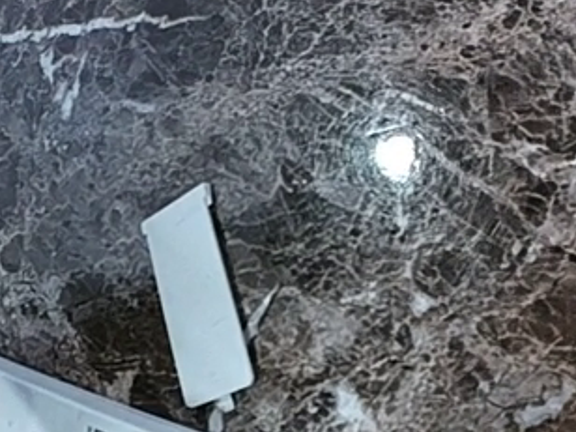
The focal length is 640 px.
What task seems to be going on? Possibly handling a small white plastic part
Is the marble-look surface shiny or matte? It is shiny, with a bright light reflected in it.
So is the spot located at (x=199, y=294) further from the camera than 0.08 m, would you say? yes
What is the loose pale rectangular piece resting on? It is resting on a dark, veined marble-patterned surface.
